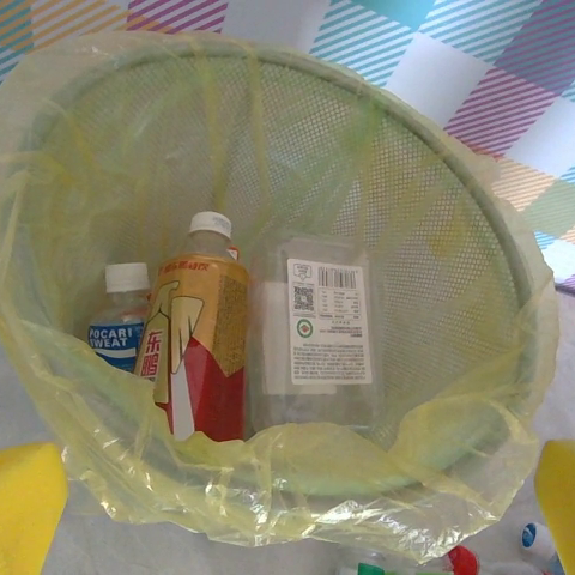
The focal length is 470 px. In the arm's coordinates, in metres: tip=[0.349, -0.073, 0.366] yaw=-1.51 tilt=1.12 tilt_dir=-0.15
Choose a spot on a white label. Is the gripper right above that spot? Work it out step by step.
White label: pixel (321, 325)
Where the gripper would land: (213, 523)
Offset right in the image ≈ 0.083 m
Offset up in the image ≈ 0.139 m
Image right, in the arm's axes = (cos(yaw), sin(yaw)) = (cos(-1.51), sin(-1.51)) = (0.061, -0.998)
Image up, in the arm's axes = (-sin(yaw), cos(yaw)) = (0.998, 0.061)
Move = offset right × image right + offset up × image up = 0.083 × (0.061, -0.998) + 0.139 × (0.998, 0.061) = (0.144, -0.074) m
Target = tip + move = (0.349, -0.073) + (0.144, -0.074) = (0.493, -0.147) m
Distance to move = √(0.144² + (-0.074)²) = 0.162 m
Lined up (within 0.02 m)? 0.162 ≥ 0.02, so no
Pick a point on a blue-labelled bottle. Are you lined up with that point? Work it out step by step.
Blue-labelled bottle: pixel (117, 325)
Where the gripper would land: (213, 523)
Offset right in the image ≈ -0.045 m
Offset up in the image ≈ 0.147 m
Image right, in the arm's axes = (cos(yaw), sin(yaw)) = (cos(-1.51), sin(-1.51)) = (0.061, -0.998)
Image up, in the arm's axes = (-sin(yaw), cos(yaw)) = (0.998, 0.061)
Move = offset right × image right + offset up × image up = -0.045 × (0.061, -0.998) + 0.147 × (0.998, 0.061) = (0.144, 0.054) m
Target = tip + move = (0.349, -0.073) + (0.144, 0.054) = (0.493, -0.019) m
Distance to move = √(0.144² + 0.054²) = 0.154 m
Lined up (within 0.02 m)? 0.154 ≥ 0.02, so no
